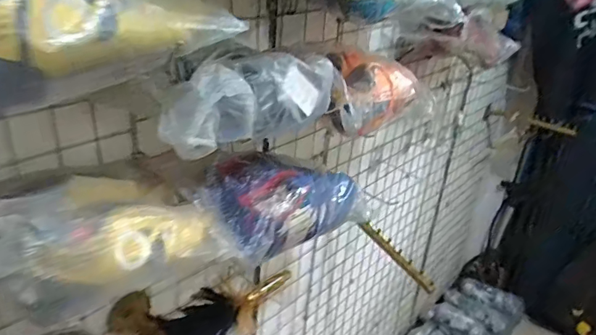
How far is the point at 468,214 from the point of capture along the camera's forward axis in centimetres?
214.7

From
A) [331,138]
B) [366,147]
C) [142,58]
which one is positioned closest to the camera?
[142,58]

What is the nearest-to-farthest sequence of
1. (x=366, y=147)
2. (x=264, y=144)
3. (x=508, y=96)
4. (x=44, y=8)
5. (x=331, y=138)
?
(x=44, y=8) < (x=264, y=144) < (x=331, y=138) < (x=366, y=147) < (x=508, y=96)

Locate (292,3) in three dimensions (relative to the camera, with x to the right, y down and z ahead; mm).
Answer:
(-9, -265, 788)

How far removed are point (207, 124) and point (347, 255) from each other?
900 millimetres

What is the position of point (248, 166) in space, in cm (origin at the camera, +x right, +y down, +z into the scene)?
(-6.7, -0.1, 66.7)

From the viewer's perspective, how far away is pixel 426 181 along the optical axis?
1584 millimetres

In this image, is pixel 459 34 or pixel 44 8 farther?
pixel 459 34

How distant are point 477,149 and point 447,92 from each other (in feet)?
1.579

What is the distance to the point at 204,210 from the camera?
1.887 ft

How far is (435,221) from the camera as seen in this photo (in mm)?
1852

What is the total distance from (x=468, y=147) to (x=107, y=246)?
5.105 feet

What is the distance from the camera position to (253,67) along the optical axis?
0.558 metres

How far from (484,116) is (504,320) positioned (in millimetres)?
884

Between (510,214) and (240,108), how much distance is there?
2.174m

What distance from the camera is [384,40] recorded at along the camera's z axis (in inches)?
43.12

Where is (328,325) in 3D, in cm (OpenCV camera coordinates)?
(8.5, 44.2, 136.7)

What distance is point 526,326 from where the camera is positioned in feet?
6.880

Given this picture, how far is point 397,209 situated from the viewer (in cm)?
150.0

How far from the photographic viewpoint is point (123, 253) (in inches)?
18.24

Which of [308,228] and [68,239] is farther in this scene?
[308,228]

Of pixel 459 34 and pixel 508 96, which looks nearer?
pixel 459 34

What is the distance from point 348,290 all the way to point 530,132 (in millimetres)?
1068
